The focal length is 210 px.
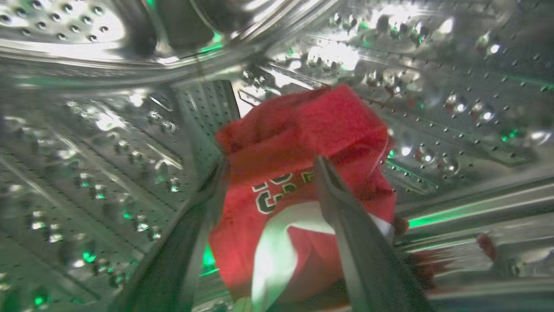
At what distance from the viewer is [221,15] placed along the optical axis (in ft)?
0.821

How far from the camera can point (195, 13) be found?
24.0 centimetres

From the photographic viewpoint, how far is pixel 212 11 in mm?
244

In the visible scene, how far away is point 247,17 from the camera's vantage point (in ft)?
0.852

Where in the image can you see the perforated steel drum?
(108, 129)

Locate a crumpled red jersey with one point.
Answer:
(303, 125)
